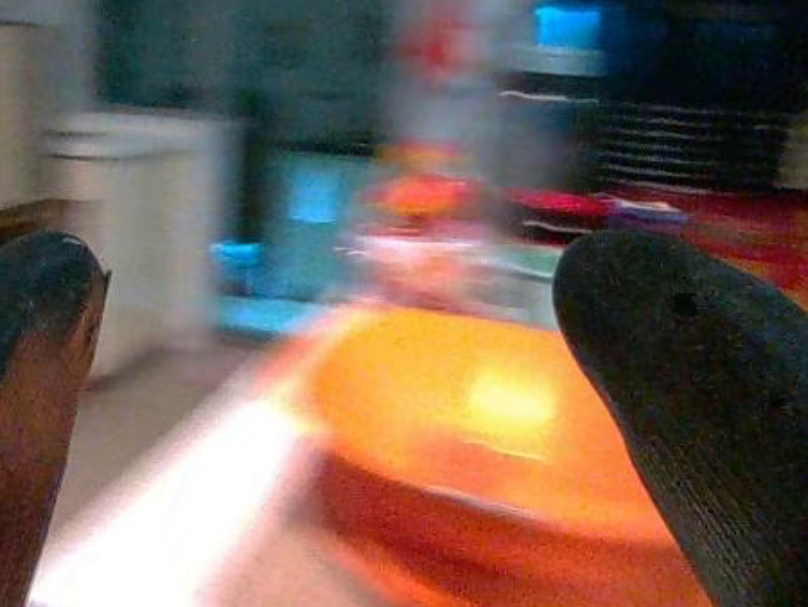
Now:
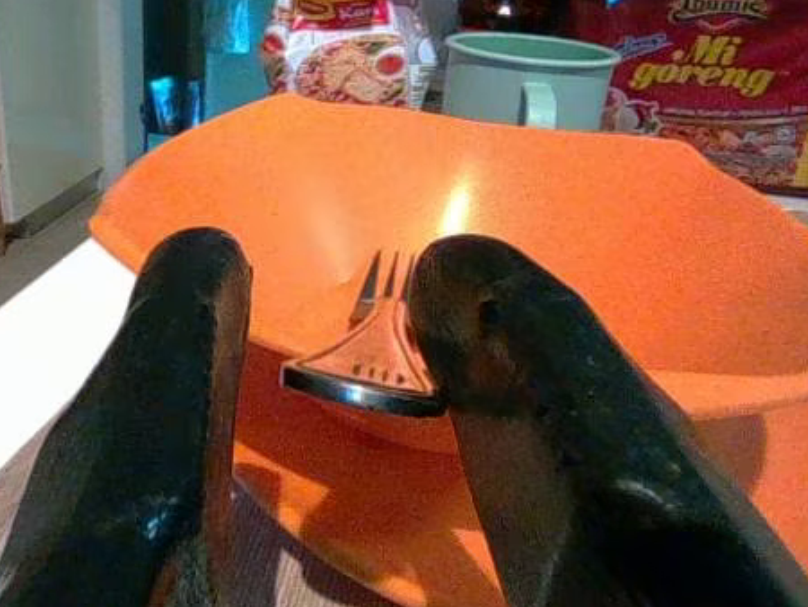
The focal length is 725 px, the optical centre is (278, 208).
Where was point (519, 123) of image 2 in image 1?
hidden
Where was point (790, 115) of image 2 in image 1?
hidden
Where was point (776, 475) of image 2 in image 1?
hidden
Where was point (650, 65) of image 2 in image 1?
hidden
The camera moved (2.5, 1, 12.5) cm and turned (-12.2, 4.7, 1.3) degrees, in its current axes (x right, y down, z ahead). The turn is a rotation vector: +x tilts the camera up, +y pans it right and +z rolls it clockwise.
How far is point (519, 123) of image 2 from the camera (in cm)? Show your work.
Match in image 1: hidden, so can't triangulate
Depth by eye: about 32.2 cm
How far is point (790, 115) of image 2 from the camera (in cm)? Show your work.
Match in image 1: hidden, so can't triangulate
Depth by eye: about 38.7 cm
